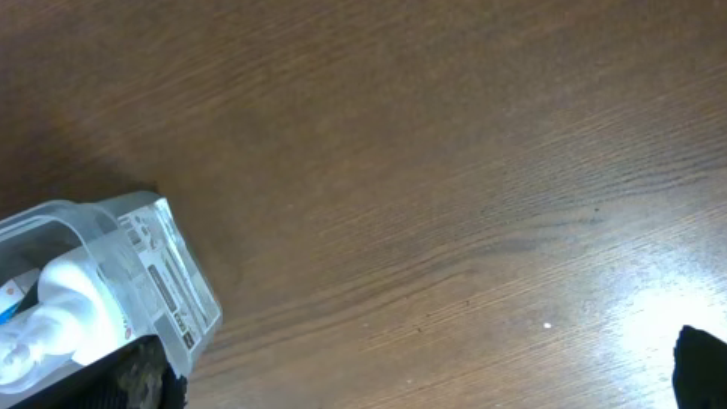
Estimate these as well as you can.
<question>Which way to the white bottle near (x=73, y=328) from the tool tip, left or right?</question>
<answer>Left, no doubt.</answer>
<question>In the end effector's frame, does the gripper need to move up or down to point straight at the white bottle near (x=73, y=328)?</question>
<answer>Move the gripper down.</answer>
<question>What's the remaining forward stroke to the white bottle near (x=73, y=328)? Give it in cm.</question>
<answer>Roughly 11.9cm ahead of the tips.</answer>
